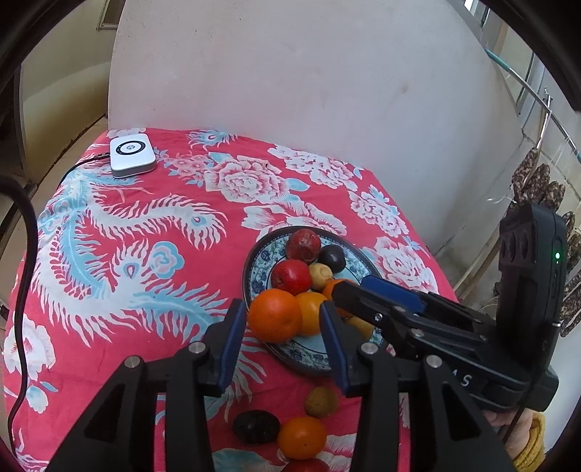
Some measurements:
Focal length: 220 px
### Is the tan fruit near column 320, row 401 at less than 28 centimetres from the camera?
Yes.

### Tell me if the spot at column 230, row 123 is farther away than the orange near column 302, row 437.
Yes.

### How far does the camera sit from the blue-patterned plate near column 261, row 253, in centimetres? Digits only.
19.2

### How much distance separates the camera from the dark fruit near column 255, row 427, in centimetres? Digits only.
9.4

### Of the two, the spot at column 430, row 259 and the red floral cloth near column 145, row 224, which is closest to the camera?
red floral cloth near column 145, row 224

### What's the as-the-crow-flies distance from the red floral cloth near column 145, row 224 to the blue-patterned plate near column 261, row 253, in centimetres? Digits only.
11.3

